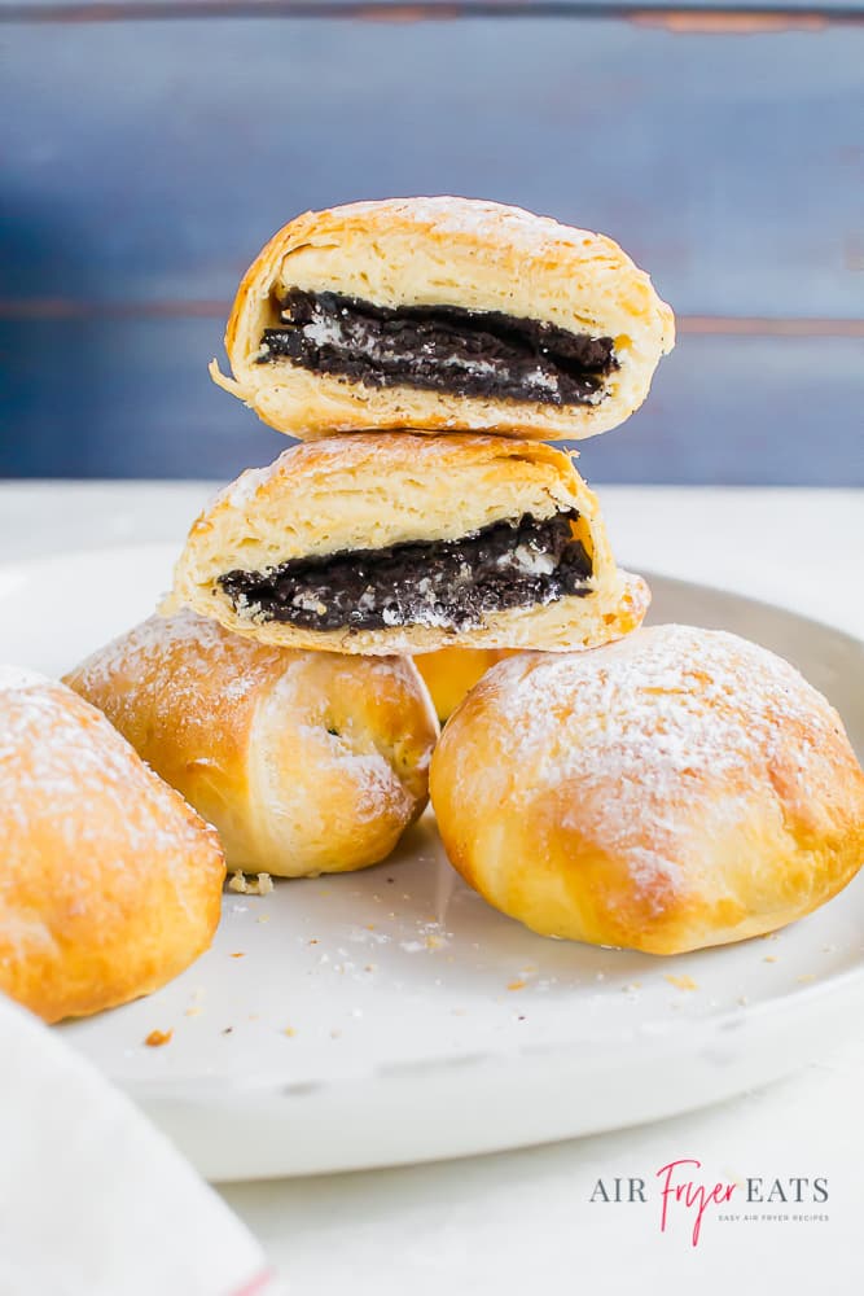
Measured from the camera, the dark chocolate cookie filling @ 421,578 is 26cm away.
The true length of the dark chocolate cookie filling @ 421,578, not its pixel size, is 5cm.
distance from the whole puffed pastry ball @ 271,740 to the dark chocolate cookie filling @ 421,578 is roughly 3cm
